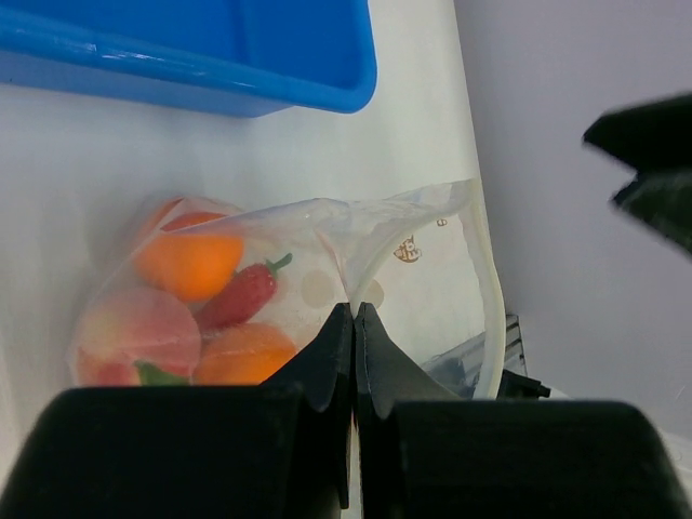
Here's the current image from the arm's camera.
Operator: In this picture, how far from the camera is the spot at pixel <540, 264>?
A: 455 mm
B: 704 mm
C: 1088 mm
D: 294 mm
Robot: B
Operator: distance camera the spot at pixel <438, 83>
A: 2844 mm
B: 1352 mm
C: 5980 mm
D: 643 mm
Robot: D
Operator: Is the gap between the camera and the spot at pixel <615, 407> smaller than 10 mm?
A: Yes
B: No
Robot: B
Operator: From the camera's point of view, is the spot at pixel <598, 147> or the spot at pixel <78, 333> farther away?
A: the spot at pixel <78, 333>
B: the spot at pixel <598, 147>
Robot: A
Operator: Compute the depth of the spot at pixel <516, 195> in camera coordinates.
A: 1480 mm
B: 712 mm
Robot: B
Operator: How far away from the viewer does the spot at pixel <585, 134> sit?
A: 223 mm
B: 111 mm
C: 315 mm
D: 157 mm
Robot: D
